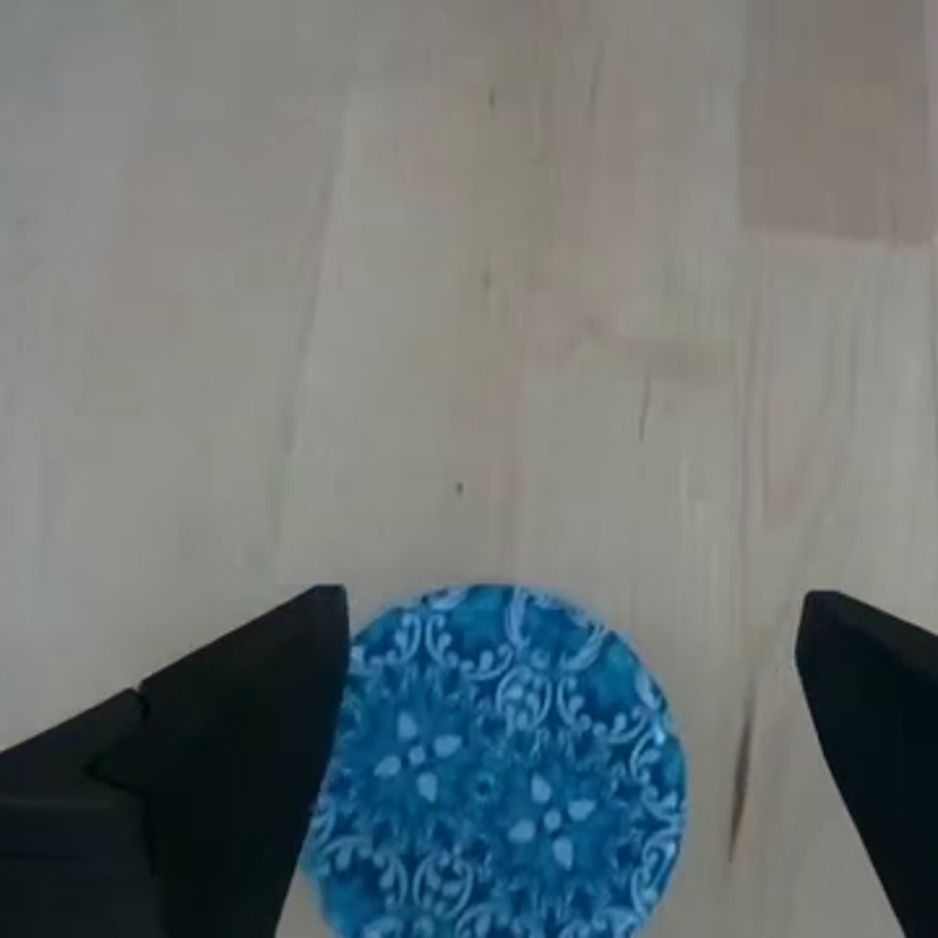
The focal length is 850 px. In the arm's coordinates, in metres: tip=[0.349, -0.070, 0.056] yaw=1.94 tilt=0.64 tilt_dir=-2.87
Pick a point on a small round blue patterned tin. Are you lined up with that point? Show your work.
Small round blue patterned tin: at (498, 822)
Going straight down, the gripper lands at: (544, 645)
Error right in the picture ≈ -0.007 m
Error up in the picture ≈ -0.027 m
Picture right, in the arm's axes = (cos(yaw), sin(yaw)) = (cos(1.94), sin(1.94)) = (-0.361, 0.933)
Picture up, in the arm's axes = (-sin(yaw), cos(yaw)) = (-0.933, -0.361)
Move = error right × picture right + error up × picture up = -0.007 × (-0.361, 0.933) + (-0.027) × (-0.933, -0.361) = (0.028, 0.003) m
New position = tip + move = (0.349, -0.070) + (0.028, 0.003) = (0.377, -0.067) m
Length of the move = √(0.028² + 0.003²) = 0.028 m
Lined up (within 0.02 m)? 0.028 ≥ 0.02, so no
